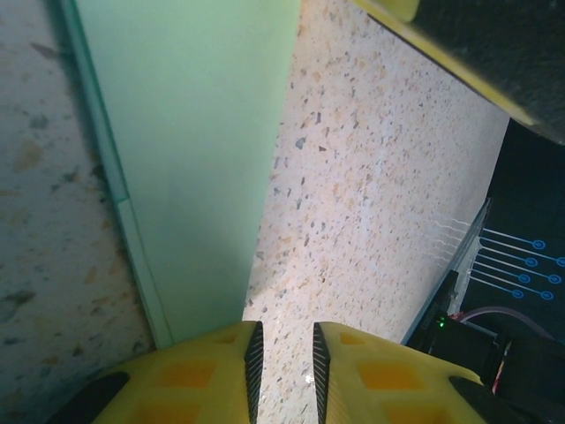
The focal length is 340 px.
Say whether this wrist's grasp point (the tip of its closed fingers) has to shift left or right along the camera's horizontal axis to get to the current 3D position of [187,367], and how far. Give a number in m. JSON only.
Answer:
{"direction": "left", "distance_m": 0.020}

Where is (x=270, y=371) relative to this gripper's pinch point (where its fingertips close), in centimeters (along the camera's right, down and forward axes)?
(-0.6, 2.3, 2.9)

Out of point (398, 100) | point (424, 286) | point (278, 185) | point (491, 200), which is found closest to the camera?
point (278, 185)

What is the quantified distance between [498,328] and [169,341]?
39.5cm

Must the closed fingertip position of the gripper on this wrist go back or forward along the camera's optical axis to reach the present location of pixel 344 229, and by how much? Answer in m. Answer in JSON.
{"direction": "forward", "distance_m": 0.042}

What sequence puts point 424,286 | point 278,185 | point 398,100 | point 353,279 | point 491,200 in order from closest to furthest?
point 278,185 → point 398,100 → point 353,279 → point 424,286 → point 491,200

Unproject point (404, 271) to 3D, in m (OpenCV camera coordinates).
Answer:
(0.086, 0.042, 0.241)

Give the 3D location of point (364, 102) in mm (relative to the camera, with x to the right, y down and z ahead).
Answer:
(28, -37, 117)

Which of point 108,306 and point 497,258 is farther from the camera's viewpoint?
point 497,258

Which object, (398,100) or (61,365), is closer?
(61,365)

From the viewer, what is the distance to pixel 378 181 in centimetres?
14.8

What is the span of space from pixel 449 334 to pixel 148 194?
15.23 inches

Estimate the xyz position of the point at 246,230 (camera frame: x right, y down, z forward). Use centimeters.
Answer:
(-0.9, 0.5, 8.6)

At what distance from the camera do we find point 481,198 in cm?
47.8

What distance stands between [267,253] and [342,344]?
1.31 inches

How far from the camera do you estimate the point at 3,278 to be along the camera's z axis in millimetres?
48

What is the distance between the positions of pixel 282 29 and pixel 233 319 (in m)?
0.072

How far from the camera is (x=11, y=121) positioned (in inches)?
1.69

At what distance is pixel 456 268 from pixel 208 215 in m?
0.481

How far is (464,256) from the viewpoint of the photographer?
1.655 ft

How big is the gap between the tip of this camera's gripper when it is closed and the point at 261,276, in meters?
0.018

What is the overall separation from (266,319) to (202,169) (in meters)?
0.058

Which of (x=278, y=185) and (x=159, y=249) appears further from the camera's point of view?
(x=278, y=185)

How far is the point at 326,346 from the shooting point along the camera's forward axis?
0.073 m

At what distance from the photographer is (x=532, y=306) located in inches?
24.30

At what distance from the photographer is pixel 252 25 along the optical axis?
69 mm

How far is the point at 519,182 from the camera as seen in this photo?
0.550 meters
